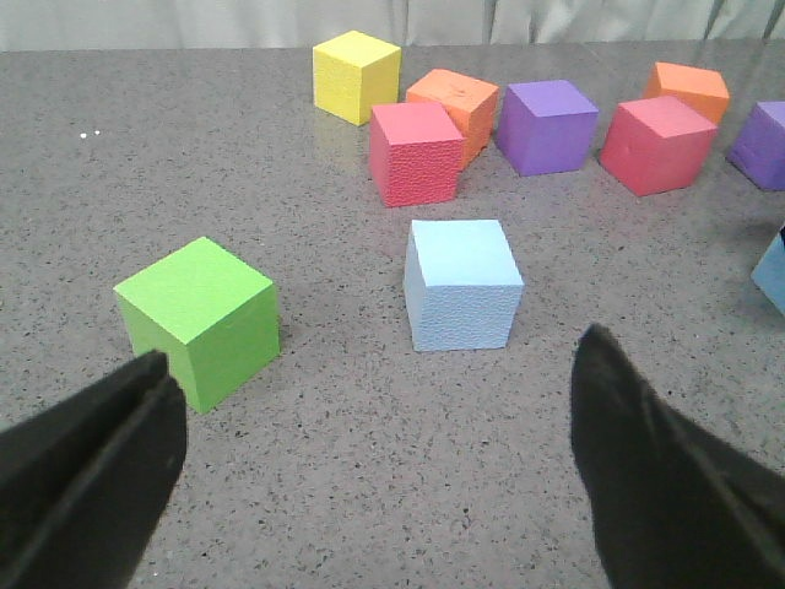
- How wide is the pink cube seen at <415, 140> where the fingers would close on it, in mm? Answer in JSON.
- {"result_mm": 77}
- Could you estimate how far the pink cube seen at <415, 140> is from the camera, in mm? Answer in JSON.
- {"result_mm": 457}
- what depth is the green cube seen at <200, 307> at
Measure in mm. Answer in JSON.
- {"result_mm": 315}
